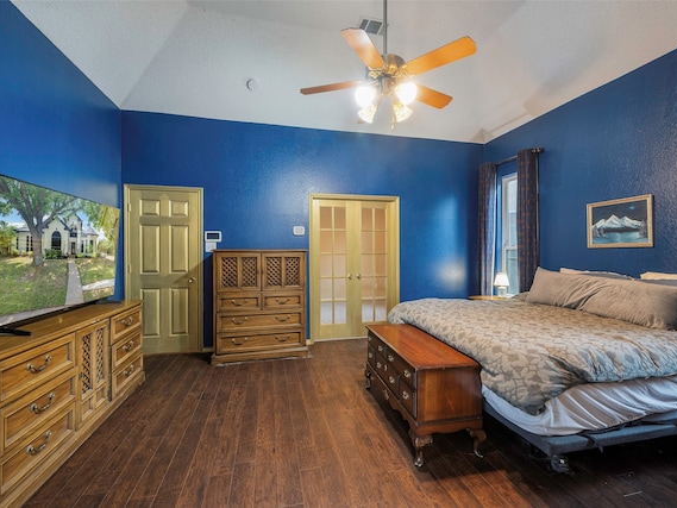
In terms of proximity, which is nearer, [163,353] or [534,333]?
[534,333]

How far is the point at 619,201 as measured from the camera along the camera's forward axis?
2967 millimetres

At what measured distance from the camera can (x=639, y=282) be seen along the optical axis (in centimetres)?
239

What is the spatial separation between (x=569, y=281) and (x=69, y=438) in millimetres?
4145

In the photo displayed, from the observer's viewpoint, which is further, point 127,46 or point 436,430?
point 127,46

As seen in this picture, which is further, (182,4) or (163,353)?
(163,353)

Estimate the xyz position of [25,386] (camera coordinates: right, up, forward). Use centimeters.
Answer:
(-161, -68, 155)

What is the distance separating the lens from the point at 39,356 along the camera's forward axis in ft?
5.45

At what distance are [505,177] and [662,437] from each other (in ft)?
11.4

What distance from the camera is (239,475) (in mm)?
1745

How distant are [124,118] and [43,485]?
3.75m

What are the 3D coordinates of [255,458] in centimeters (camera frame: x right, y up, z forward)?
(-52, -128, 188)

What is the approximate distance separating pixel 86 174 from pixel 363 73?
128 inches

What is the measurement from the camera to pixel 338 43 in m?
3.41

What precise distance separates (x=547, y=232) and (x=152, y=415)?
4.60 metres

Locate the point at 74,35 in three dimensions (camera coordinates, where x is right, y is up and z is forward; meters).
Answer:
(-2.29, 1.90, 2.61)

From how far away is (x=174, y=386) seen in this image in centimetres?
292

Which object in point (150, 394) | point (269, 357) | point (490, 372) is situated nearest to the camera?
point (490, 372)

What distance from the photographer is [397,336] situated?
96.9 inches

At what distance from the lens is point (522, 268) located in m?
3.88

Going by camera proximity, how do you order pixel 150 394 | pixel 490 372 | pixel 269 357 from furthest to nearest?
pixel 269 357 → pixel 150 394 → pixel 490 372

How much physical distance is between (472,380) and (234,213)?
3.37 meters

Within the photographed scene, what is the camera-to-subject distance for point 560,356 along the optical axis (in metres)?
1.56
